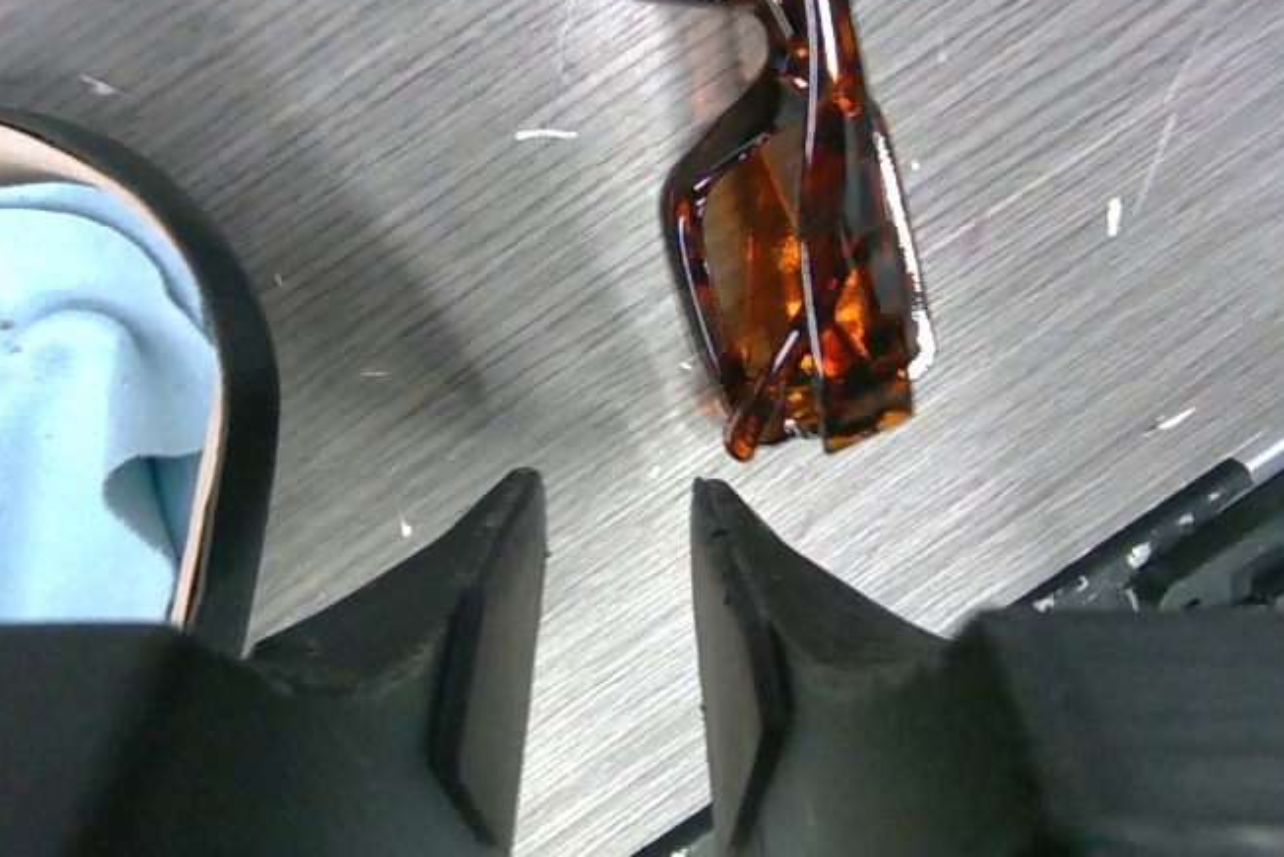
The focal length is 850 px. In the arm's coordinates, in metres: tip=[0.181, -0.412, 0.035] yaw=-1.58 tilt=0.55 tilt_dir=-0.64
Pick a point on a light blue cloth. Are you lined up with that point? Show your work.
Light blue cloth: pixel (46, 355)
Where the gripper would land: (586, 448)
Gap right in the picture ≈ -0.074 m
Gap up in the picture ≈ 0.040 m
Picture right, in the arm's axes = (cos(yaw), sin(yaw)) = (cos(-1.58), sin(-1.58)) = (-0.009, -1.000)
Picture up, in the arm's axes = (-sin(yaw), cos(yaw)) = (1.000, -0.009)
Move = gap right · picture right + gap up · picture up = -0.074 · (-0.009, -1.000) + 0.040 · (1.000, -0.009) = (0.041, 0.074) m
Goal = tip + move = (0.181, -0.412) + (0.041, 0.074) = (0.222, -0.338) m
Length of the move = √(0.041² + 0.074²) = 0.085 m
Lined up (within 0.02 m)? 0.085 ≥ 0.02, so no
